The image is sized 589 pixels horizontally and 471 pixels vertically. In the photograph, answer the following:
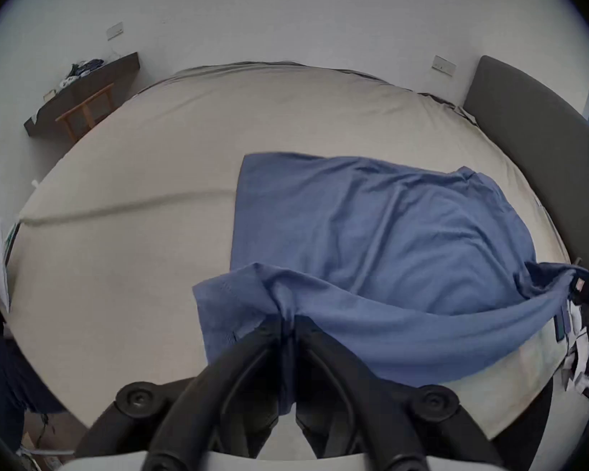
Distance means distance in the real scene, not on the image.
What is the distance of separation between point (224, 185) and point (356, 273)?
227 mm

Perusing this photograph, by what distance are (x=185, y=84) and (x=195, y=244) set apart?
89.7cm

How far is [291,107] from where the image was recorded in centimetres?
48.6

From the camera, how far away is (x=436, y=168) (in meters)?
0.388

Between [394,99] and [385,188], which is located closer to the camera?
[385,188]

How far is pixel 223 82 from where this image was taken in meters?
0.647

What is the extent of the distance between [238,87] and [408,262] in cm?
75.2

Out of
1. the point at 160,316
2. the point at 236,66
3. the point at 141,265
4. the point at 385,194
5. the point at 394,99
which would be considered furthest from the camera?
the point at 236,66

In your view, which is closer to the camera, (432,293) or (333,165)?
(432,293)

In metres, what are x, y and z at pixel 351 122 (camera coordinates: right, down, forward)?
(0.150, -0.292, 0.463)

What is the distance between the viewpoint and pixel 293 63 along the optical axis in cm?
91.7

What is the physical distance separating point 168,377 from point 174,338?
0.044 meters

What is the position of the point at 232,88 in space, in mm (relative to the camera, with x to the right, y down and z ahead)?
(-223, -533, 589)

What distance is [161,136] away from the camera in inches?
15.10

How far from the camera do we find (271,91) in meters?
0.571

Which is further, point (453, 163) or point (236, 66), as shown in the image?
point (236, 66)

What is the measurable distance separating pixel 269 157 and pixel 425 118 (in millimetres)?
686

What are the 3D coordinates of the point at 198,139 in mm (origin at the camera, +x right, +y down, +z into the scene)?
(-203, -204, 372)

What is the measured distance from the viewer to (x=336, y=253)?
0.237m

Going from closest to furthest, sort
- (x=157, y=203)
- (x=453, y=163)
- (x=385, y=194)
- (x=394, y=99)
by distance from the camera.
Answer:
(x=157, y=203) → (x=385, y=194) → (x=453, y=163) → (x=394, y=99)

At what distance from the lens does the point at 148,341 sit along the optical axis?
16.3 cm

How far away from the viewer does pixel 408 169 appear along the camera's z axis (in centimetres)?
35.4

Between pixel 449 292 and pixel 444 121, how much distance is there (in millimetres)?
857
